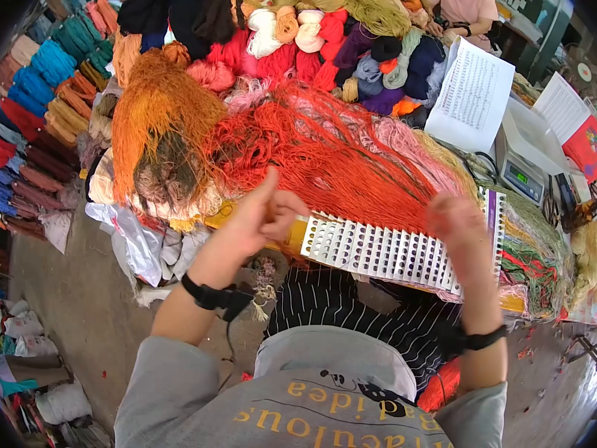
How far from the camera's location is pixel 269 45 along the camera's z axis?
368 millimetres

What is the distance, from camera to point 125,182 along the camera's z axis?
1.426 feet

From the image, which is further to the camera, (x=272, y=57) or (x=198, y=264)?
(x=272, y=57)

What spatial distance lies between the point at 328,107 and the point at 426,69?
0.250 metres

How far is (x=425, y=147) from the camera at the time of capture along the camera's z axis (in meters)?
0.474

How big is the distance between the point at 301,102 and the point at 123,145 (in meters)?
0.417

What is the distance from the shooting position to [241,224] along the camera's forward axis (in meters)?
0.283

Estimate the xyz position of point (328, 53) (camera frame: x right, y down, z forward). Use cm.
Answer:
(6.3, -36.4, 38.7)

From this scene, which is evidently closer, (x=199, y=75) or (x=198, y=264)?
(x=198, y=264)

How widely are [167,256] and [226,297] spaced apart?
0.692 meters

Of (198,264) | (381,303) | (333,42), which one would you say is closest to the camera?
(198,264)

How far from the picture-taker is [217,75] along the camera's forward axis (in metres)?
0.437

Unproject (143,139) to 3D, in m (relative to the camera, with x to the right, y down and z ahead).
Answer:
(-0.324, -0.177, 0.375)

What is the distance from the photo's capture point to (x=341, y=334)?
1.291 feet

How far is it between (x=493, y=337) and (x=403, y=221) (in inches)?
10.75

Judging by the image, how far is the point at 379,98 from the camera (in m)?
0.430

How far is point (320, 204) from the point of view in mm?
450

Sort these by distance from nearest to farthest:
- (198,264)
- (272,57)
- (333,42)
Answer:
(198,264) < (333,42) < (272,57)

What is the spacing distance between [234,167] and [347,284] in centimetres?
38.7

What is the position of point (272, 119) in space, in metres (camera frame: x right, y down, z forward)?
(-0.056, -0.221, 0.449)

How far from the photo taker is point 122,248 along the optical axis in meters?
0.917

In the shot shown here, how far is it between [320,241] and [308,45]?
0.406 metres

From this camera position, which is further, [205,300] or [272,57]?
[272,57]
